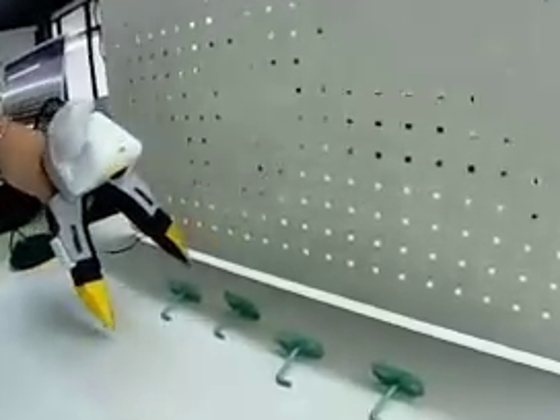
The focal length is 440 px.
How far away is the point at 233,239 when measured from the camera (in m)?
0.489

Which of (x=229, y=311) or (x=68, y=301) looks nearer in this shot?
(x=229, y=311)

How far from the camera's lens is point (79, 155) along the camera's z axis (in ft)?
1.114

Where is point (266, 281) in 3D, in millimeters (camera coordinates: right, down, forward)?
(-14, 78, 473)

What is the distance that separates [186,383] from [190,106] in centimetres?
29.3

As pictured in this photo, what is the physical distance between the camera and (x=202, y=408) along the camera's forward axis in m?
0.292

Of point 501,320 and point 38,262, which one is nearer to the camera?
point 501,320

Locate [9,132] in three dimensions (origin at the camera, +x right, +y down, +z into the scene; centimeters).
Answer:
(-26.1, -8.3, 36.2)

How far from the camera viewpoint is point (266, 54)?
385mm

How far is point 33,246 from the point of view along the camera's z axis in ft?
1.899

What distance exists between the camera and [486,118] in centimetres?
28.2

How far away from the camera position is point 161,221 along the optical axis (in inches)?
17.51

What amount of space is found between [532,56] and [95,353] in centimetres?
43.1

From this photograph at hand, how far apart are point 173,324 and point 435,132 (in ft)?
0.960

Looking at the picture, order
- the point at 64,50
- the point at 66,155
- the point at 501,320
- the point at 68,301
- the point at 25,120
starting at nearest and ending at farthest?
the point at 501,320, the point at 66,155, the point at 68,301, the point at 64,50, the point at 25,120

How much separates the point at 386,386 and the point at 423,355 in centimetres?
5.2

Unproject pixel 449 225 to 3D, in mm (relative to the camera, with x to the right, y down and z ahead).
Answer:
(133, 10, 324)

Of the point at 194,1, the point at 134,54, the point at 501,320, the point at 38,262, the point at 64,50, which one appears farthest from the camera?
the point at 64,50

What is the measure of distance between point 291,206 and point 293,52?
0.481 feet

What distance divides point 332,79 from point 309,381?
0.245 m

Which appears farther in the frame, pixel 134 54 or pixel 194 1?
pixel 134 54

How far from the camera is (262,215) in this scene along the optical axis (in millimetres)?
448

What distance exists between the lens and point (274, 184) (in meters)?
0.425
